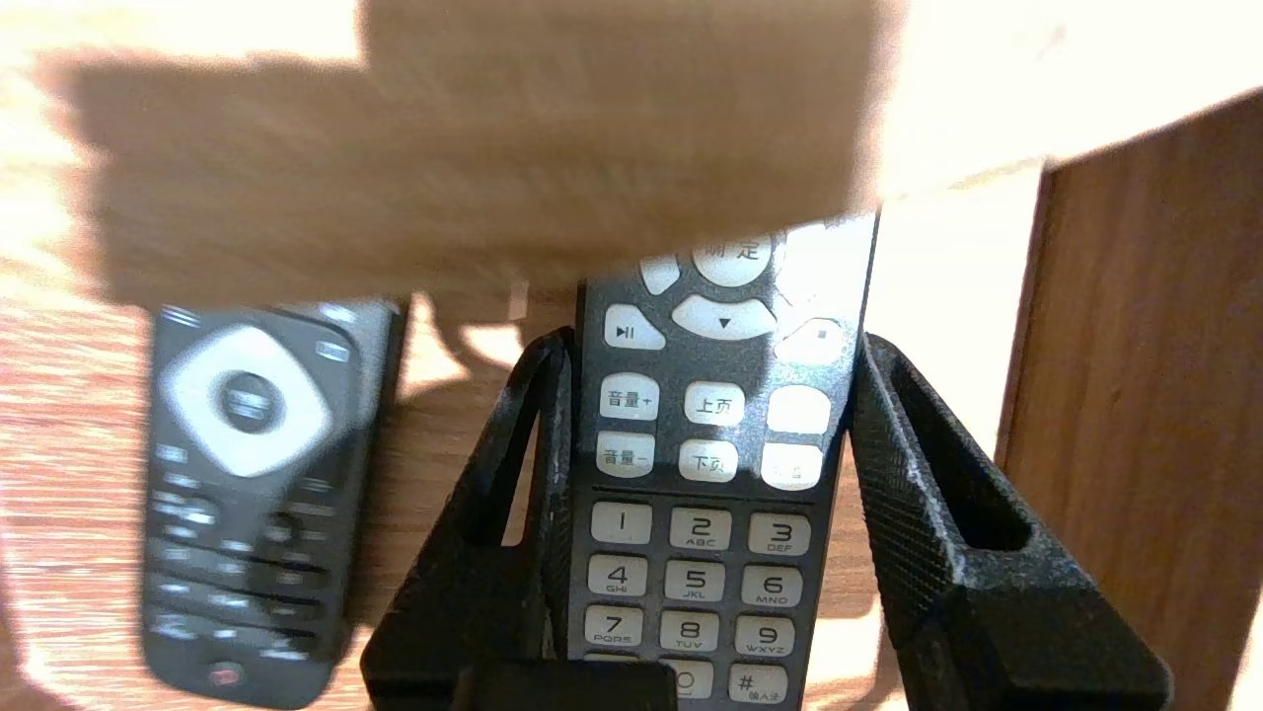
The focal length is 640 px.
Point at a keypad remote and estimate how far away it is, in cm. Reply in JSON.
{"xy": [273, 376], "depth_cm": 13.1}
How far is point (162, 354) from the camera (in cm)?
13.0
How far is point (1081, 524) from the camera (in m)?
0.132
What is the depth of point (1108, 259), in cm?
12.2
